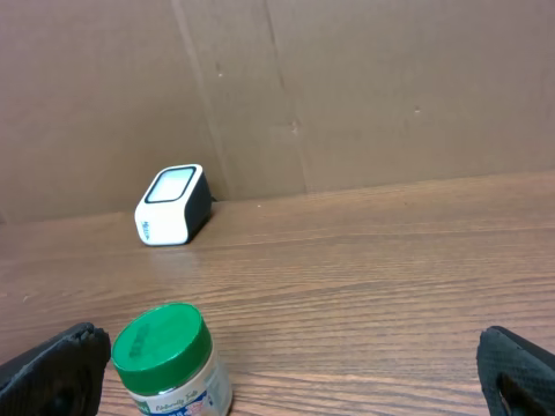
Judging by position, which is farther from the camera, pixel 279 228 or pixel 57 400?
pixel 279 228

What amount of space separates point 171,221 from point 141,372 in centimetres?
34.2

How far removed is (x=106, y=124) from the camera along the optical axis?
0.717 metres

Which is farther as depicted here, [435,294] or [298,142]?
[298,142]

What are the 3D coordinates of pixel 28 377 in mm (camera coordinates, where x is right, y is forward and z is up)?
(-46, 72, -31)

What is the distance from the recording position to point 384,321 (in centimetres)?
34.5

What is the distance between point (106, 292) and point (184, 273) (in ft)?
0.346

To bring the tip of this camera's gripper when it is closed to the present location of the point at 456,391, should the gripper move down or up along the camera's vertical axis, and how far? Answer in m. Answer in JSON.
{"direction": "down", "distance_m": 0.100}

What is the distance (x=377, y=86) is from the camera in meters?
0.548

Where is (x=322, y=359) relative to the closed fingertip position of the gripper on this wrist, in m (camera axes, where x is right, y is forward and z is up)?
(0.034, 0.230, -0.098)

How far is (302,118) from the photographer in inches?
23.72

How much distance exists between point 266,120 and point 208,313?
0.336 m

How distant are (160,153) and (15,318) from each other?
13.54 inches

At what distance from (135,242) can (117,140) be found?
0.215 m

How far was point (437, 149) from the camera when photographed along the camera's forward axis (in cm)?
56.4

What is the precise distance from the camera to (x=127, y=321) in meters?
0.442

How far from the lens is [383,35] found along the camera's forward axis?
1.689 ft

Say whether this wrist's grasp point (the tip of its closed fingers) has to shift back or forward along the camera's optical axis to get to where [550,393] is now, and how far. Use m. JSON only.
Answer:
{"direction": "back", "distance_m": 0.029}

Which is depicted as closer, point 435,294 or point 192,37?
point 435,294

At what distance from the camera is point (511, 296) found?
33.3 centimetres

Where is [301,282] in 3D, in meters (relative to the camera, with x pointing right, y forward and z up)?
(0.028, 0.431, -0.086)

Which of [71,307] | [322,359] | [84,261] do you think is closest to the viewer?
[322,359]

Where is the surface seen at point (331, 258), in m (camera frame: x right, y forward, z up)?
(0.067, 0.460, -0.062)

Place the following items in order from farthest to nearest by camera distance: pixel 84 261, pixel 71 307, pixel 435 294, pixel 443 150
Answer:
pixel 84 261 > pixel 443 150 > pixel 71 307 > pixel 435 294

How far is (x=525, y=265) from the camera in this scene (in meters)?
0.364

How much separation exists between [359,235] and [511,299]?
0.658 feet

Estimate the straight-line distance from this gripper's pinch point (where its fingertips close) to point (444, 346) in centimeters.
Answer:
26.2
